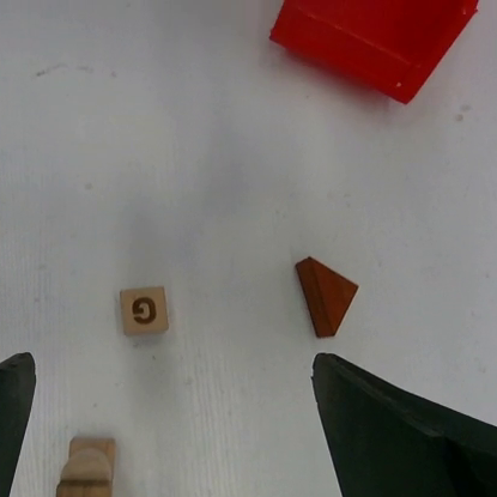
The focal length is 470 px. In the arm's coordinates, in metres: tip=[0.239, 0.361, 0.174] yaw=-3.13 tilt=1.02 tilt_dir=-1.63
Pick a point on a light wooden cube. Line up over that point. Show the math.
Light wooden cube: at (143, 305)
Where the gripper would land: (151, 357)
Offset right in the image ≈ -0.008 m
Offset up in the image ≈ 0.033 m
Image right, in the arm's axes = (cos(yaw), sin(yaw)) = (cos(-3.13), sin(-3.13)) = (-1.000, -0.012)
Image up, in the arm's axes = (-sin(yaw), cos(yaw)) = (0.012, -1.000)
Move = offset right · image right + offset up · image up = -0.008 · (-1.000, -0.012) + 0.033 · (0.012, -1.000) = (0.008, -0.033) m
Target = tip + move = (0.239, 0.361) + (0.008, -0.033) = (0.247, 0.328) m
Length of the move = √(0.008² + (-0.033)²) = 0.034 m
Lined up before moving (within 0.02 m)? 0.034 ≥ 0.02, so no
